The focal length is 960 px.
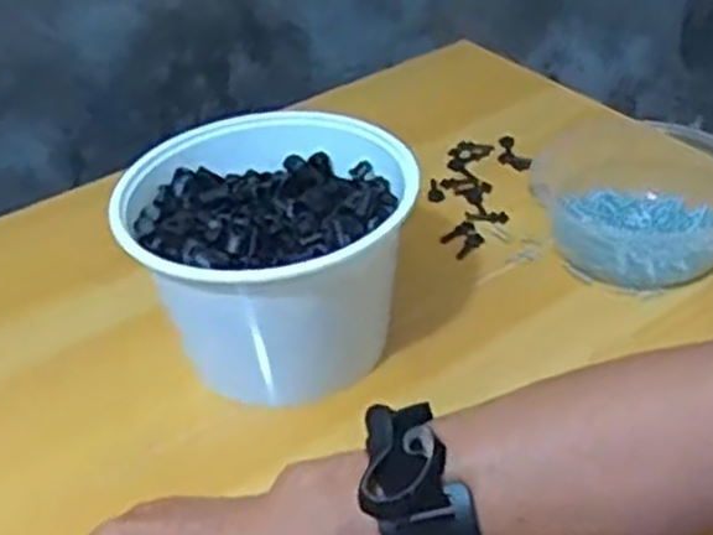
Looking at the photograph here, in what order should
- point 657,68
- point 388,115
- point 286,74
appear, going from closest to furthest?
point 388,115 < point 286,74 < point 657,68

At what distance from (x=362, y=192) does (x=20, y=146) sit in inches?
16.14

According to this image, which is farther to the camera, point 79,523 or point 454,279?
point 454,279

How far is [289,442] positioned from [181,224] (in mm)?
139

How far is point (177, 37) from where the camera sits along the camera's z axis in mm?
873

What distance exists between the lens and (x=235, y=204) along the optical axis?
57.5cm

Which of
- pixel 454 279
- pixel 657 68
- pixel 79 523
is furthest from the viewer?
pixel 657 68

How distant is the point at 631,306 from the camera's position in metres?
0.614

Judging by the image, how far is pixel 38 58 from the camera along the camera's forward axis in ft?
2.653

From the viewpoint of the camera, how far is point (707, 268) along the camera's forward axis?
1.992 feet

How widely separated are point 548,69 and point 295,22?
1.258ft

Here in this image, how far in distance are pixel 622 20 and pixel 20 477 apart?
970 mm

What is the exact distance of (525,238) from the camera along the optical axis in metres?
0.673

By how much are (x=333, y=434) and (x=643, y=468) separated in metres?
0.251

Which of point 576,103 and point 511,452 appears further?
point 576,103

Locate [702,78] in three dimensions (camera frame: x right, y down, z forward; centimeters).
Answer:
(50.4, -27.5, 139.2)

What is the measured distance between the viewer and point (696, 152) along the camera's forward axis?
0.726 m

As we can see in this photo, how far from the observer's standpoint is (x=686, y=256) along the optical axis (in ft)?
1.992

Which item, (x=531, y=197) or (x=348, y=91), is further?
(x=348, y=91)

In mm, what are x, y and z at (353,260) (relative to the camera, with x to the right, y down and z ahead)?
(-2, -3, 493)

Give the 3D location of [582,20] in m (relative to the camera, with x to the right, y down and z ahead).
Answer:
(0.275, -0.301, 1.167)

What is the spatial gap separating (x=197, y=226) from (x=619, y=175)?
0.360 metres

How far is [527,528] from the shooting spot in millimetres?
350
